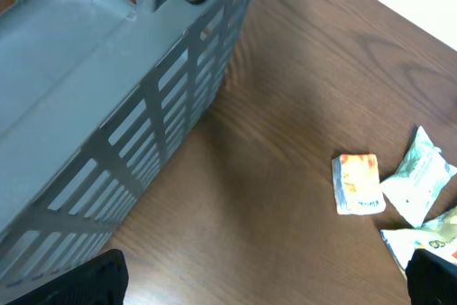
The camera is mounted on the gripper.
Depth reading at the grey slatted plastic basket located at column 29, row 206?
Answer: The distance from the camera to the grey slatted plastic basket comes out to 8.0 centimetres.
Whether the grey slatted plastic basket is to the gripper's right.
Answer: Nope.
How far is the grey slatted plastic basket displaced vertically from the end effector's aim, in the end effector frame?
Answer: The TCP, moving up or down in the tool frame to center on the grey slatted plastic basket, needs to go 2.6 centimetres up.
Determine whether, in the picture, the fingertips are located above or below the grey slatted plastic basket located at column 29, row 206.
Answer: In the picture, the fingertips are below the grey slatted plastic basket located at column 29, row 206.
